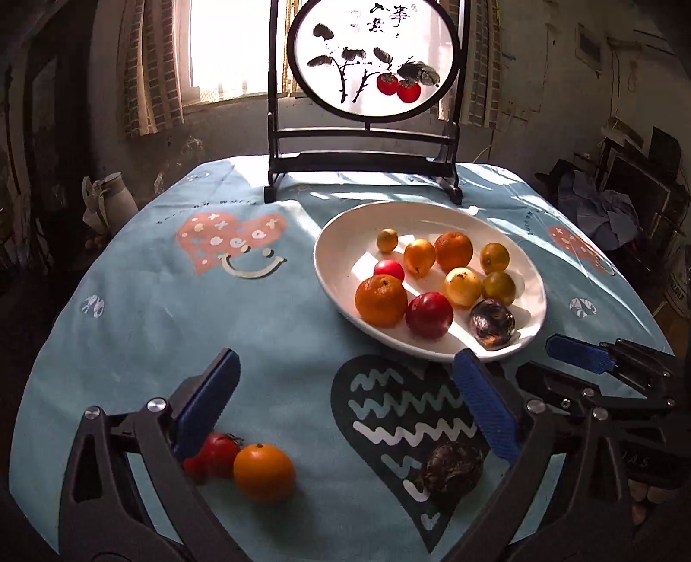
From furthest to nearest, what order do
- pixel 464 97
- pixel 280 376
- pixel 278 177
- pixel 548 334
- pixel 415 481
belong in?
pixel 464 97 → pixel 278 177 → pixel 548 334 → pixel 280 376 → pixel 415 481

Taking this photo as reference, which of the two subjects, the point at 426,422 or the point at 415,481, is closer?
the point at 415,481

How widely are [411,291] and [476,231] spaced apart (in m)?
0.16

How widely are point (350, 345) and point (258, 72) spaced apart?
1089mm

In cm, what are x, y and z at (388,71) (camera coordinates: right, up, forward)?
(7.5, 35.0, 35.6)

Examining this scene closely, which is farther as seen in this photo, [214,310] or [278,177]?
[278,177]

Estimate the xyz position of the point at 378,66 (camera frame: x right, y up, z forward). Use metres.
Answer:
(0.056, 0.359, 0.353)

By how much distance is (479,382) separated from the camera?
8.6cm

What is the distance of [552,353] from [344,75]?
0.49 metres

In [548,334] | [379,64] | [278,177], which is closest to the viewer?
[548,334]

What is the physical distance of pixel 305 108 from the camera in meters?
0.91

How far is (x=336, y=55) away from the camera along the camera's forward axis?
348mm

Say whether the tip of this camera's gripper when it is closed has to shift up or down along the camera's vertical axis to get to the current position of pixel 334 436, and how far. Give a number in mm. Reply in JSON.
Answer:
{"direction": "down", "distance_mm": 77}

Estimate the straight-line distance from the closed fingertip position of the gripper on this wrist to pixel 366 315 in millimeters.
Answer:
84

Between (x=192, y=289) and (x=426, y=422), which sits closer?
(x=426, y=422)

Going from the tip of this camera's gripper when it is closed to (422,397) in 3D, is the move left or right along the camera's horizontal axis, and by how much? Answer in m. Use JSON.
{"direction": "right", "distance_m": 0.058}

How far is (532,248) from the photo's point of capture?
1.078 ft

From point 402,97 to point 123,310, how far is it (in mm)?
518

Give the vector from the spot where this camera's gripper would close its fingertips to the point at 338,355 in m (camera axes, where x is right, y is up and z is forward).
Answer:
(-0.005, -0.031, 0.077)

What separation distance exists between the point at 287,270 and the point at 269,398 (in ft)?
0.48

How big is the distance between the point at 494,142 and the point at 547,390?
1.24 meters

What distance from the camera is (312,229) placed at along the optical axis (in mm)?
353

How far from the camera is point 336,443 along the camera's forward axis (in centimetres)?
15.4

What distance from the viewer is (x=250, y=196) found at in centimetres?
43.3

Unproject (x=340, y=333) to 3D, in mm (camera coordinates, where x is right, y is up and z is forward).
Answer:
(-4, -51, 224)

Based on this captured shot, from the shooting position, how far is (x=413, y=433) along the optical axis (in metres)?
0.16

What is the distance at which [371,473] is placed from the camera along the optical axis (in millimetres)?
138
